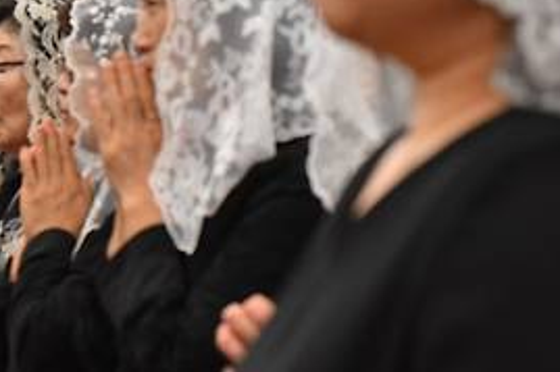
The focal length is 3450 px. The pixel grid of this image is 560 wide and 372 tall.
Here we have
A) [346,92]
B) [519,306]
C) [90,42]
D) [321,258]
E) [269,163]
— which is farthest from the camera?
[90,42]

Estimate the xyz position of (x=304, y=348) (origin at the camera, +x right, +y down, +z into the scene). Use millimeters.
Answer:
(14, 93, 1977)

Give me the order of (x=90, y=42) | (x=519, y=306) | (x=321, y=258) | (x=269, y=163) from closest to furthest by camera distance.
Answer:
(x=519, y=306), (x=321, y=258), (x=269, y=163), (x=90, y=42)

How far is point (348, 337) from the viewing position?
193 centimetres

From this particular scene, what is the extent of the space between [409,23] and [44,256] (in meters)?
2.84

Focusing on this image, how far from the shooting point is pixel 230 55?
413cm

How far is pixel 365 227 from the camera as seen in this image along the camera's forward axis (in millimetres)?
2060

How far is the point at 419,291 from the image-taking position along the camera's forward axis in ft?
6.18

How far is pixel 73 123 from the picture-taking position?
518 cm

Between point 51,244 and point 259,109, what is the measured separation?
2.87ft

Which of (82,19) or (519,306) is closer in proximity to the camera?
(519,306)

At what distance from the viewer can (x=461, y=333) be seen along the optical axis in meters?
1.83

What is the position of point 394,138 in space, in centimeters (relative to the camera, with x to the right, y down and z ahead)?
(8, -3, 228)

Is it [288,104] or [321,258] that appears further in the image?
[288,104]

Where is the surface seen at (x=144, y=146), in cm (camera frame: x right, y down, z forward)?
(-17, -5, 427)

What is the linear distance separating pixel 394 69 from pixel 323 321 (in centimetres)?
72

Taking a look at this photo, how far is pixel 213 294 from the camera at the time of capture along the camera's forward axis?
391 centimetres

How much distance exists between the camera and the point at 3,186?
6.09 m

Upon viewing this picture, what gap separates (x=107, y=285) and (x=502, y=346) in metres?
2.44

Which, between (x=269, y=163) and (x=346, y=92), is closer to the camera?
(x=346, y=92)

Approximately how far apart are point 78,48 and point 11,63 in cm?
94

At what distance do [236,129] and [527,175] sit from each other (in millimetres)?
2164

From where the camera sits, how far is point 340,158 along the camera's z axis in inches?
133
